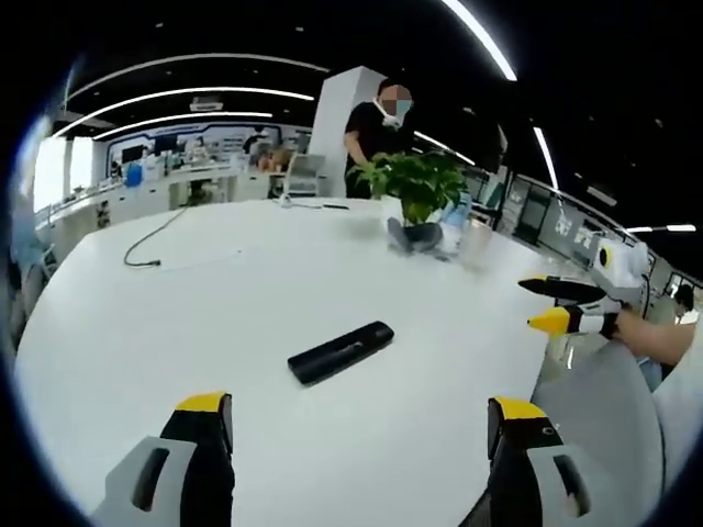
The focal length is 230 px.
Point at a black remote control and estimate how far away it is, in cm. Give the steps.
Position in the image: (341, 351)
Opposite edges: (336, 338), (348, 367)
Apparent size = √((348 − 336)² + (367 − 338)²) = 31 px
Physical size ≈ 3.9 cm
Distance from the camera = focal length × physical size / apparent size = 230 × 3.9 / 31 = 28.9 cm
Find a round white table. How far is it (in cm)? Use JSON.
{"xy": [220, 318], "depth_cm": 28.7}
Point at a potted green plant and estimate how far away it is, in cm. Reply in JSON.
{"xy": [417, 187], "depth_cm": 63.8}
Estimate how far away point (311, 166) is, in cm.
252.0
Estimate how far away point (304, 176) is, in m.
2.503
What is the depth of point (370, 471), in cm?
15.8
